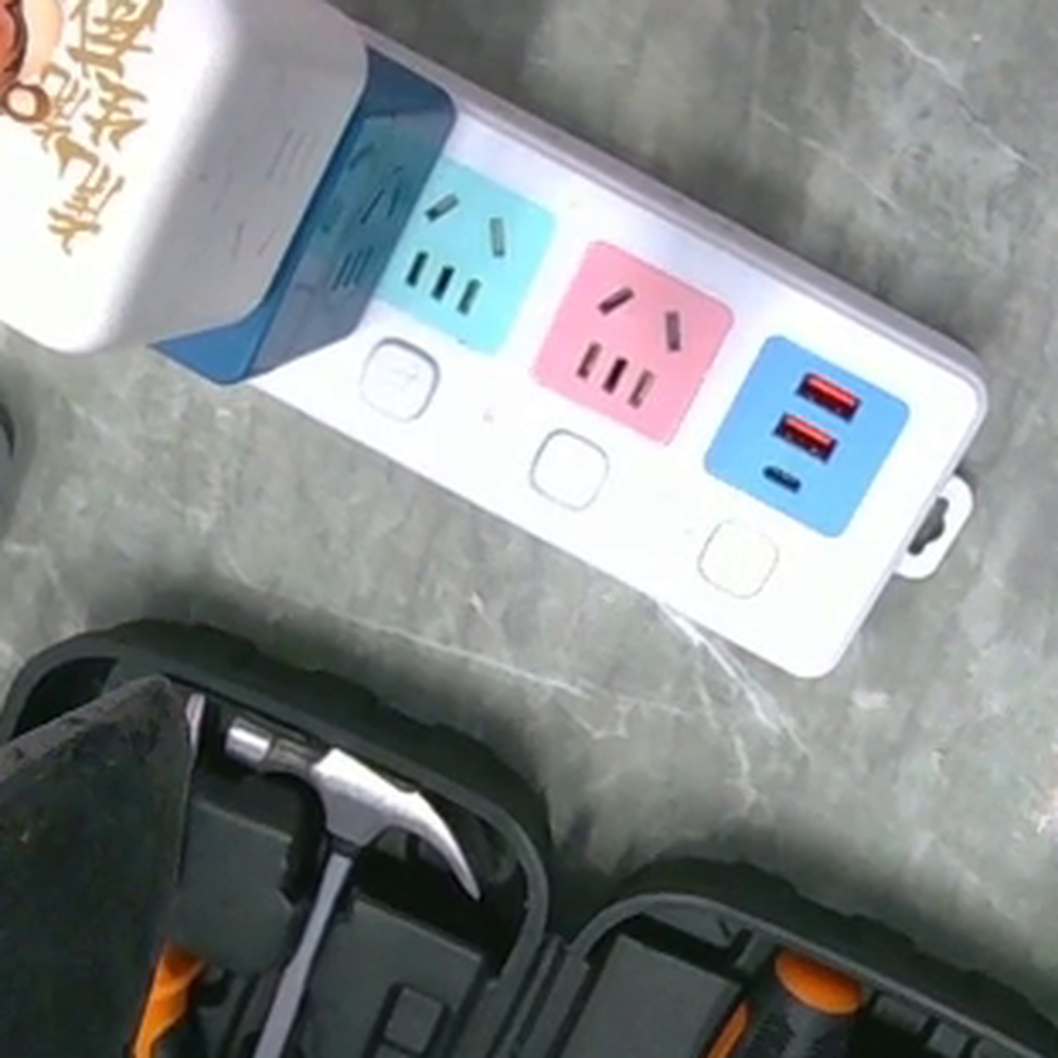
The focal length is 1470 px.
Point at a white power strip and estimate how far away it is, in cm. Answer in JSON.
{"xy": [712, 426], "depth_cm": 31.5}
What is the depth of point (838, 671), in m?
0.36
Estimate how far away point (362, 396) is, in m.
0.32
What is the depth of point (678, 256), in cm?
30.5
